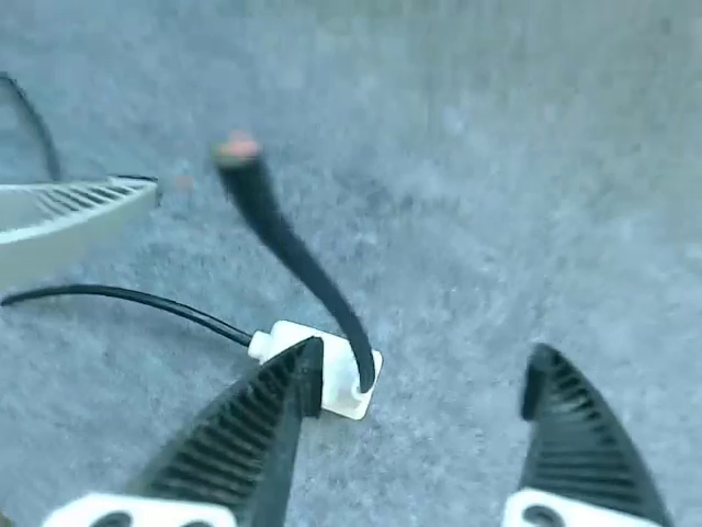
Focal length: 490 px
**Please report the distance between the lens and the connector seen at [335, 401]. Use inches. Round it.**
Roughly 9 inches.

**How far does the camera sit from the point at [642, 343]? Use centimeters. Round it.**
Roughly 22 centimeters.

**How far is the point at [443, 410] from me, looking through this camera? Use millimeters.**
Roughly 220 millimeters.

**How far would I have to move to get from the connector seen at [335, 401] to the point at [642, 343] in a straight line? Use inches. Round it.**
Roughly 5 inches.

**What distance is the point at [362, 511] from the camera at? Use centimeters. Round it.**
Roughly 22 centimeters.

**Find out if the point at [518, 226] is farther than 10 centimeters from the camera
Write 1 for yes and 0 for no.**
1

